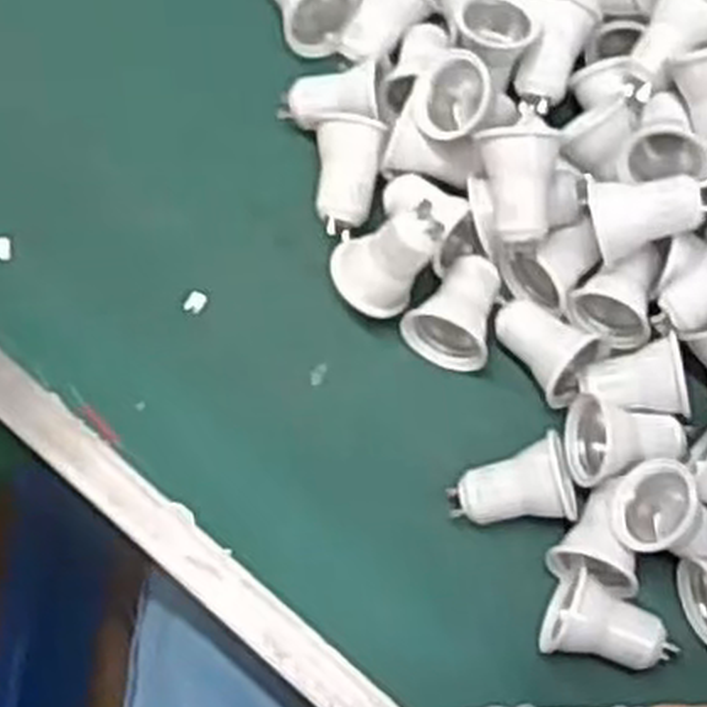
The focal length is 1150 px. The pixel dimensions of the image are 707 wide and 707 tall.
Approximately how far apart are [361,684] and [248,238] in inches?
7.26

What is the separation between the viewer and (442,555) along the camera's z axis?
17.19 inches

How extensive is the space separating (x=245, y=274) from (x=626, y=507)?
0.596 ft

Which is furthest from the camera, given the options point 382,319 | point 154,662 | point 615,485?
point 154,662

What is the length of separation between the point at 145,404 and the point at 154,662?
0.609ft

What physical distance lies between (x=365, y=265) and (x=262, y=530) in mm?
110

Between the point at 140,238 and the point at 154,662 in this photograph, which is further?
the point at 154,662

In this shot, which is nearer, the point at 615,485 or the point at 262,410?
the point at 615,485

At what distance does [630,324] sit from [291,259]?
0.458 ft

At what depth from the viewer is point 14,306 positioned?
488mm

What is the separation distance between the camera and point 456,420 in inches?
17.61

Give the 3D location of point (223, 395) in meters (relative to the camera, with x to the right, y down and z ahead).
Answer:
(-0.050, 0.017, 0.467)

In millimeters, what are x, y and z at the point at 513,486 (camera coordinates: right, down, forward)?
(58, 49, 413)

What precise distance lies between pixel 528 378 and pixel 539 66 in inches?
5.06

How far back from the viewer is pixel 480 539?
1.422 feet

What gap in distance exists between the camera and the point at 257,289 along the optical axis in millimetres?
476

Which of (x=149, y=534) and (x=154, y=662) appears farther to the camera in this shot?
(x=154, y=662)

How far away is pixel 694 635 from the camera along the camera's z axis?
0.41 meters

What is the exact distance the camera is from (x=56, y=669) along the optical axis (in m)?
0.99

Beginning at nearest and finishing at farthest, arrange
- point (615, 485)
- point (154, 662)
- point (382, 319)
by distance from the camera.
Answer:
point (615, 485)
point (382, 319)
point (154, 662)

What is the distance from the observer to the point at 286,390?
0.47m

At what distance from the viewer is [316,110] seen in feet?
1.56

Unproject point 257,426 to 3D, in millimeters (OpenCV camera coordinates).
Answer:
(-37, 29, 464)
